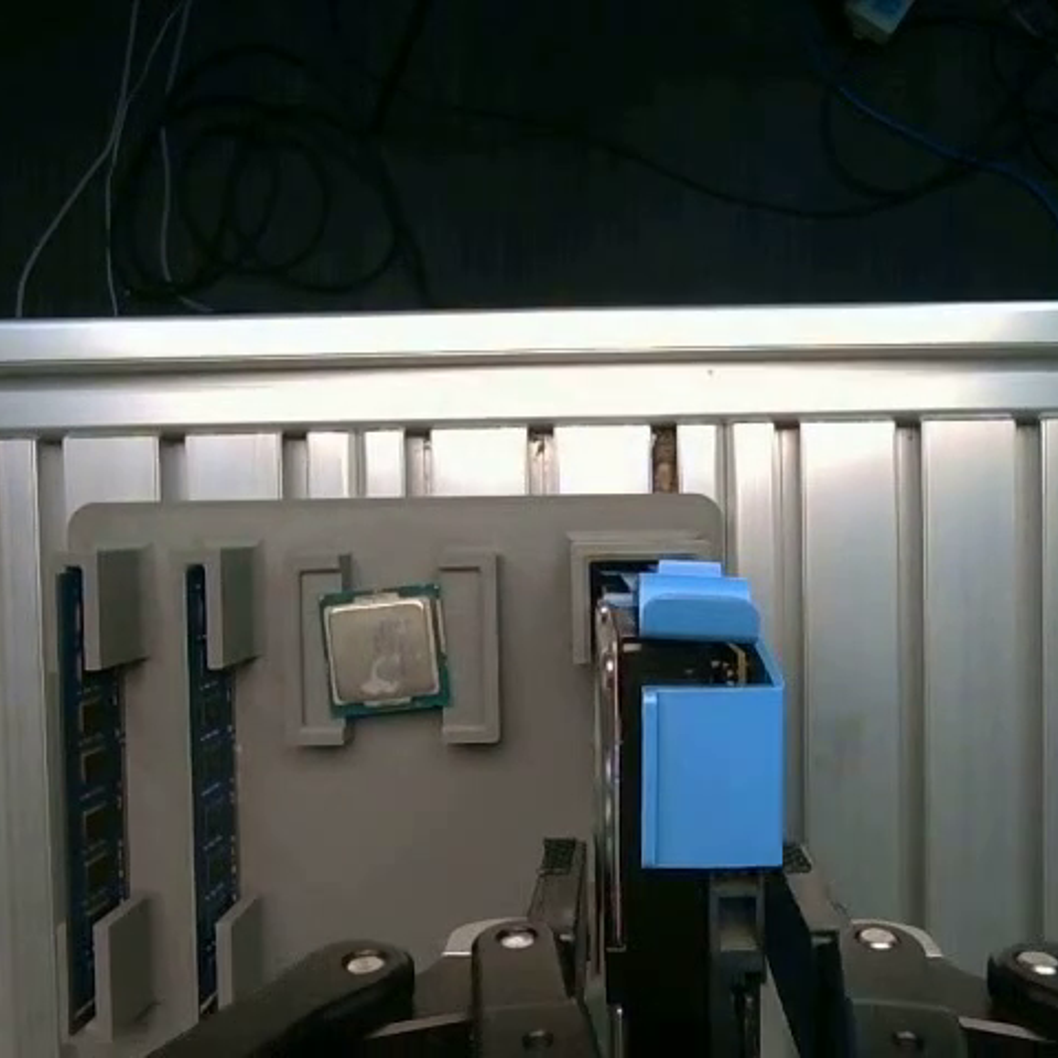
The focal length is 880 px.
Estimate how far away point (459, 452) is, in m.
0.28
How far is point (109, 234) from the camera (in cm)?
110.0
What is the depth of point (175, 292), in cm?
110.1
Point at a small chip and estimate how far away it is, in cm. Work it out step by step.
Position in the image: (386, 660)
Endpoints: (378, 592), (390, 708)
Span in pixels = sqrt((390 - 378)^2 + (708 - 592)^2) = 117 px
Real span: about 3.5 cm
Depth = focal length * real span / span in pixels = 880 * 3.5 / 117 = 26.3 cm
